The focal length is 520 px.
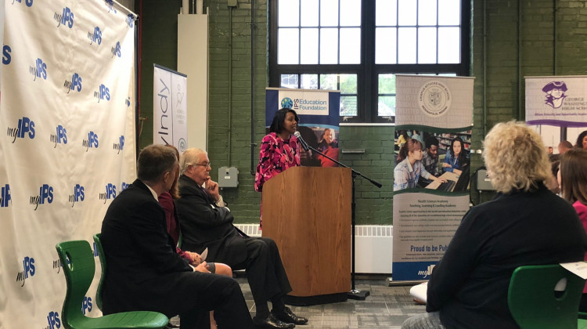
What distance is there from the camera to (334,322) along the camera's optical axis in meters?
3.88

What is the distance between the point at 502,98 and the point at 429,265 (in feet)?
7.18

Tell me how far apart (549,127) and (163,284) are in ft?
15.1

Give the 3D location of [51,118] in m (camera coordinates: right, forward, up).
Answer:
(-1.35, 2.90, 0.25)

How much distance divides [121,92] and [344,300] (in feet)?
8.14

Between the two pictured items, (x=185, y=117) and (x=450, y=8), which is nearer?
(x=185, y=117)

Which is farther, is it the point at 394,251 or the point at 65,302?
the point at 394,251

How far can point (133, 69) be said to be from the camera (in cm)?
405

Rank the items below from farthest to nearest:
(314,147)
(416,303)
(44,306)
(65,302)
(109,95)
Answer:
(314,147) > (416,303) > (109,95) > (44,306) > (65,302)

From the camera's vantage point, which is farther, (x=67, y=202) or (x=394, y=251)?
(x=394, y=251)

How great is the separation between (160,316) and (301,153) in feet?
11.0

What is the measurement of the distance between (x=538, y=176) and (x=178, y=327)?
2.76 meters

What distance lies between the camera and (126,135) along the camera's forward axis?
391 cm

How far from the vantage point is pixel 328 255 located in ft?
13.9

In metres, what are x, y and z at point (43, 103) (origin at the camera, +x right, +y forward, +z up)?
(-1.35, 2.82, 0.33)

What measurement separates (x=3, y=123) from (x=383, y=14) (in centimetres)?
478

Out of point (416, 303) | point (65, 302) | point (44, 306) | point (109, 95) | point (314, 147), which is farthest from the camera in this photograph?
point (314, 147)

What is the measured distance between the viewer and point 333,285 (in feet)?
14.2

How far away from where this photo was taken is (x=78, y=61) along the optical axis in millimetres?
3209

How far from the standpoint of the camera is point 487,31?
236 inches

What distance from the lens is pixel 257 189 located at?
15.2 ft

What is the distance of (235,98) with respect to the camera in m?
6.12

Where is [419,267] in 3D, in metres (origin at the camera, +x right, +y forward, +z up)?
(1.26, 5.22, -1.03)
